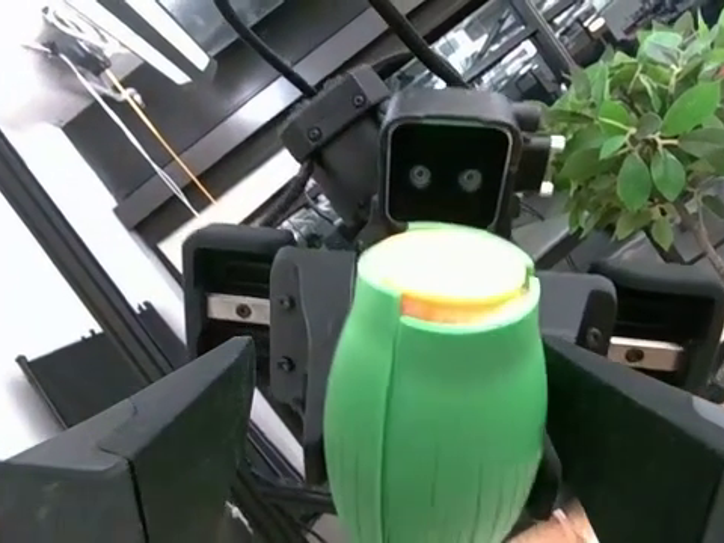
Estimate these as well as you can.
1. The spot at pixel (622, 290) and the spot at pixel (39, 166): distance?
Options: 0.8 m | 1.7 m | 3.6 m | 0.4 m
3.6 m
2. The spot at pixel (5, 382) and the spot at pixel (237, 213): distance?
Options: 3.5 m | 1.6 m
1.6 m
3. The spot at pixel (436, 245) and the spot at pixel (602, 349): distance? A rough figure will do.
0.1 m.
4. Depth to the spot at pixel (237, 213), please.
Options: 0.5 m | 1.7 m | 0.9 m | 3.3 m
3.3 m
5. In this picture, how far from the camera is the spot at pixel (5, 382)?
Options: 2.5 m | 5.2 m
2.5 m
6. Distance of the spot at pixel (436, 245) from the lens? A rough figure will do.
0.1 m.
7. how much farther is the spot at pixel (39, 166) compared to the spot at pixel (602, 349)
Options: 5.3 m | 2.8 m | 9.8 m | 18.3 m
2.8 m
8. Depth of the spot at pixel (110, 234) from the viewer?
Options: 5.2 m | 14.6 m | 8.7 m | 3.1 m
3.1 m
